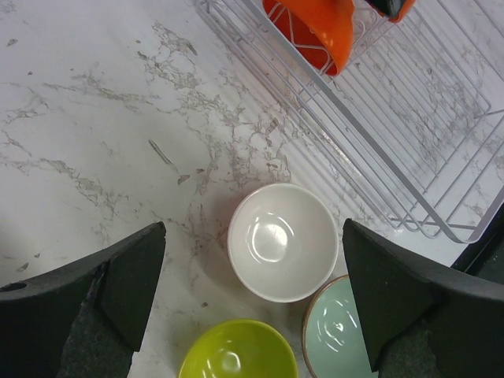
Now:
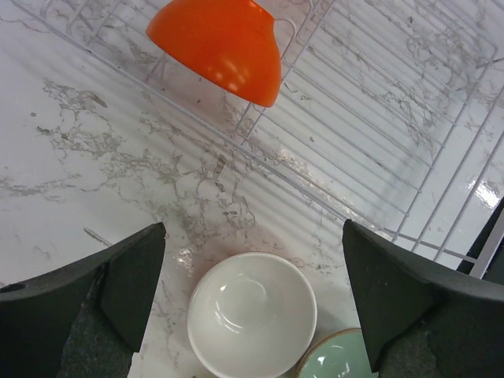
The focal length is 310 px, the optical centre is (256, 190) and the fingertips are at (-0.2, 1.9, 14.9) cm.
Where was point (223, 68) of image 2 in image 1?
[319, 29]
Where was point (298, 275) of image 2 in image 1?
[327, 213]
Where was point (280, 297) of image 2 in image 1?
[304, 240]
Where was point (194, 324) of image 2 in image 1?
[232, 240]
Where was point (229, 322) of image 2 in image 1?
[254, 254]
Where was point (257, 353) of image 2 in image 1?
[278, 281]
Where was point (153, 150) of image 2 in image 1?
[224, 97]
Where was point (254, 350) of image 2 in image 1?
[275, 279]
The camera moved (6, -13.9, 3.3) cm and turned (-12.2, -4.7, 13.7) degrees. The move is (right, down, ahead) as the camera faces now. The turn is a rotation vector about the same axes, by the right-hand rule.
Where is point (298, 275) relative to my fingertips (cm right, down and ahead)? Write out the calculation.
Same point in image 1: (327, 213)
Lens distortion: small
Corrected for the turn = (327, 213) rotated by (12.2, 4.7, -13.7) degrees = (351, 126)
Disparity in y = 126 - 275 = -149 px
Pixels from centre = 126 - 190 = -64 px
Depth = (focal length * move down - pixels from centre * move ahead) / disparity = (310 * (-13.9) - (-64) * 3.3) / (-149) = (-4309 - (-211.2)) / (-149) = -4097.8 / (-149) = 27.5 cm
Right of the camera = (x - centre x) * depth / focal length = (298 - 256) * 27.5 / 310 = 3.7 cm
Down from the camera = (y - centre y) * depth / focal length = (275 - 190) * 27.5 / 310 = 7.5 cm
Offset = (right, down, depth) - fingertips = (3.7, 7.5, 27.5) - (-0.2, 1.9, 14.9) = (3.9, 5.6, 12.6) cm
Between the fingers? no
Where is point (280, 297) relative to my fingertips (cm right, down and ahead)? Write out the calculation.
Same point in image 1: (304, 240)
Lens distortion: small
Corrected for the turn = (304, 240) rotated by (12.2, 4.7, -13.7) degrees = (333, 158)
Disparity in y = 158 - 297 = -139 px
Pixels from centre = 158 - 190 = -32 px
Depth = (focal length * move down - pixels from centre * move ahead) / disparity = (310 * (-13.9) - (-32) * 3.3) / (-139) = (-4309 - (-105.6)) / (-139) = -4203.4 / (-139) = 30.2 cm
Right of the camera = (x - centre x) * depth / focal length = (280 - 256) * 30.2 / 310 = 2.3 cm
Down from the camera = (y - centre y) * depth / focal length = (297 - 190) * 30.2 / 310 = 10.4 cm
Offset = (right, down, depth) - fingertips = (2.3, 10.4, 30.2) - (-0.2, 1.9, 14.9) = (2.5, 8.5, 15.3) cm
Between the fingers? no
